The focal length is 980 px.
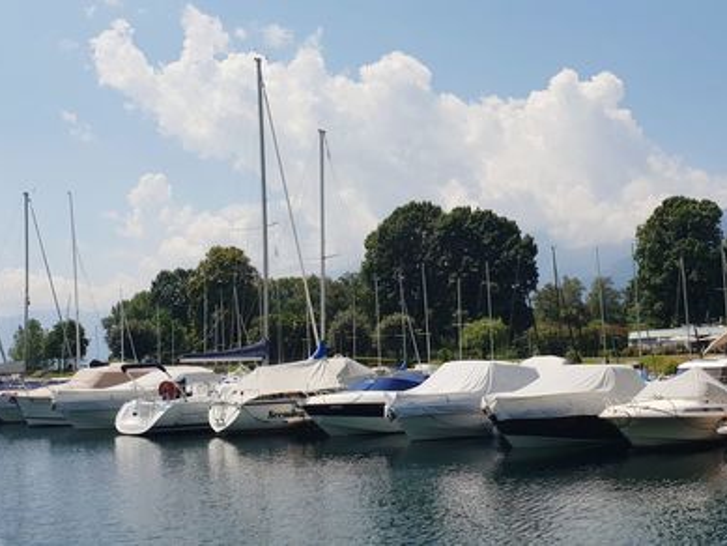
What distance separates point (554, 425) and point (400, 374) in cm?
1248

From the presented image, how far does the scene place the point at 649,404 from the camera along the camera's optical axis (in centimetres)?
3597

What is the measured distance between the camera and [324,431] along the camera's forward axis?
46444mm

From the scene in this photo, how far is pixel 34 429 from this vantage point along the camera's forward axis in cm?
5883

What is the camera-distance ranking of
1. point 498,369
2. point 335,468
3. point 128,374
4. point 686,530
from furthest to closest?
point 128,374 > point 498,369 > point 335,468 > point 686,530

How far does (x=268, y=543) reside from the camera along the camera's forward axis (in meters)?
24.5

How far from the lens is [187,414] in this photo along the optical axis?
164 ft

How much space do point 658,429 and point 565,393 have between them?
3814 millimetres

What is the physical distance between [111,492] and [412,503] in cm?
1078

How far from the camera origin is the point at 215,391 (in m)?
52.4

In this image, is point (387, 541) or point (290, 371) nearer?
point (387, 541)

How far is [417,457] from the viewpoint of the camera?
127ft

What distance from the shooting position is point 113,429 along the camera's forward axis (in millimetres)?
56099

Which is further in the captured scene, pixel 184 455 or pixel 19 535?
pixel 184 455

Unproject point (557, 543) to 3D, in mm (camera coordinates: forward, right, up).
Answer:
(23233, 4644, -6454)

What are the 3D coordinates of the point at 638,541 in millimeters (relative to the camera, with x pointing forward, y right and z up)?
(23037, 6527, -6375)

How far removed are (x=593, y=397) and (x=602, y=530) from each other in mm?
14498

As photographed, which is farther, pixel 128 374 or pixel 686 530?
pixel 128 374

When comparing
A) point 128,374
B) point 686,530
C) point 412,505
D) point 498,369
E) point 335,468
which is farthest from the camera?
point 128,374

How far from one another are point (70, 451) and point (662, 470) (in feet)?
90.3

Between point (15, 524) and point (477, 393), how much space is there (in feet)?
69.3

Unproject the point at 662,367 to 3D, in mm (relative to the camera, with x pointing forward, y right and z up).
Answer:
(75309, 23245, -7346)

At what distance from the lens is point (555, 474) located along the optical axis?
3300 cm
